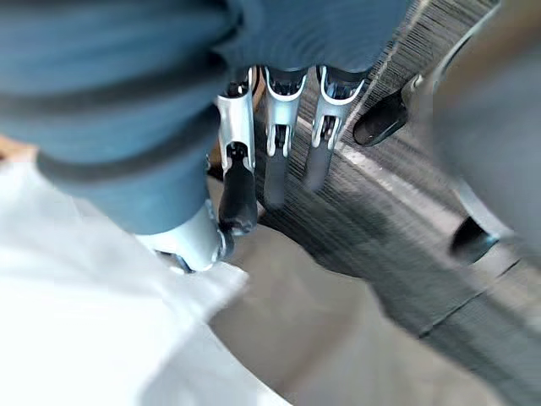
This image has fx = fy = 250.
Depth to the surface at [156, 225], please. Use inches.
I'd say 3.1 in.
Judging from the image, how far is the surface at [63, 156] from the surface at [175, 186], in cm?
Somewhere around 2.4 cm.
